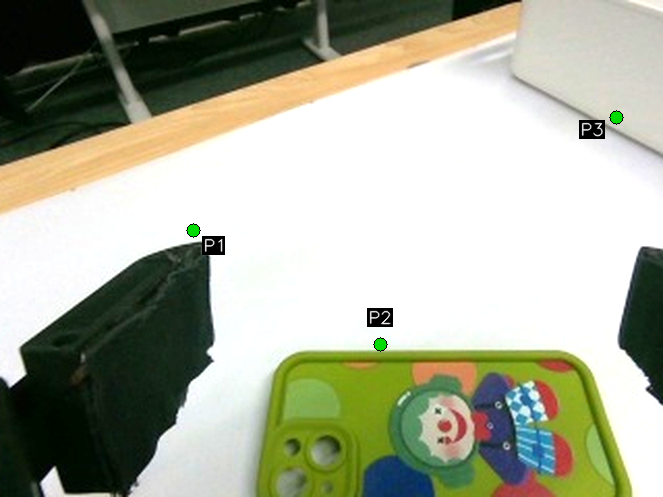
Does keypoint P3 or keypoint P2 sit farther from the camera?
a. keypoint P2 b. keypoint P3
b
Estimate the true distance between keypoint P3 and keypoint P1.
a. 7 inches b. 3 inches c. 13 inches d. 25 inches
c
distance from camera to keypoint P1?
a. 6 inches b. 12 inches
b
